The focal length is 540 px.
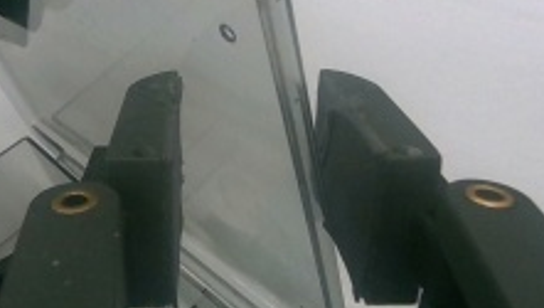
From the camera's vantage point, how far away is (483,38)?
31.7cm

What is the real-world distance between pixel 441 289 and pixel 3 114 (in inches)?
12.80

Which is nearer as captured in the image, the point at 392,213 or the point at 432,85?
the point at 392,213

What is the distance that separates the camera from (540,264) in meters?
0.065

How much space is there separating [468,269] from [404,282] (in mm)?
21

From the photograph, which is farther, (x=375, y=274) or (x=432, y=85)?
(x=432, y=85)

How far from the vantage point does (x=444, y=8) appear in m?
0.343

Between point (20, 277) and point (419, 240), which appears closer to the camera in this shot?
point (20, 277)

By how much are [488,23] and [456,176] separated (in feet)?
0.405

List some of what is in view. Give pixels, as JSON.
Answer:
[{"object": "lid", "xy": [183, 11]}]

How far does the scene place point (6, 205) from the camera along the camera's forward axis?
24.4cm

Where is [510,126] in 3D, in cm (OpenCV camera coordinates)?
(11.2, -1.3, 26.8)

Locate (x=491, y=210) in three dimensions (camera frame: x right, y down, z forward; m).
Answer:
(0.028, 0.007, 0.074)

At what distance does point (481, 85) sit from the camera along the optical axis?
290 mm

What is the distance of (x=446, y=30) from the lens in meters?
0.326

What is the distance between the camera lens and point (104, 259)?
6.0 centimetres

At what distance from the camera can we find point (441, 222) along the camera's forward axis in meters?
0.077

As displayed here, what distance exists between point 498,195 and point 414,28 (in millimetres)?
274
